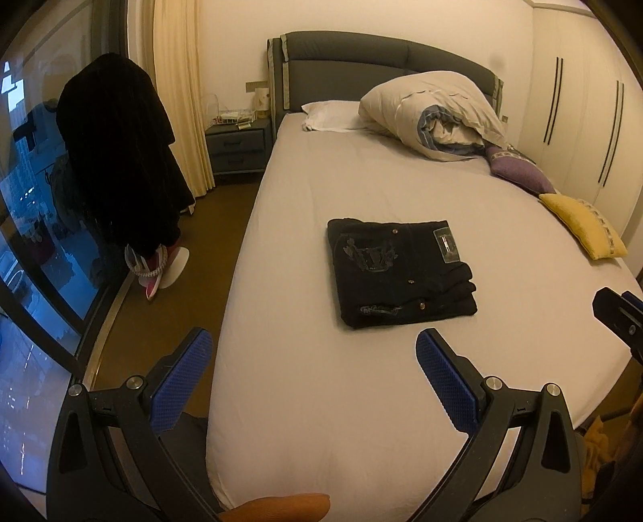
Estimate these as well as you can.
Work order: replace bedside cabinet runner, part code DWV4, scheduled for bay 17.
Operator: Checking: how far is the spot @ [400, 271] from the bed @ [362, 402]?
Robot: 23.3cm
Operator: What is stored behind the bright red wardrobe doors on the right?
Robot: The wardrobe doors are white, not red, and they are closed, so what is behind them can't be seen.
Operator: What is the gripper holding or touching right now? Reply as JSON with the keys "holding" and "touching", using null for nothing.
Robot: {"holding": null, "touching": null}
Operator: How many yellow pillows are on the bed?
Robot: There is one yellow pillow on the bed.
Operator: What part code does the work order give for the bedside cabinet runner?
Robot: The part code is DWV4.
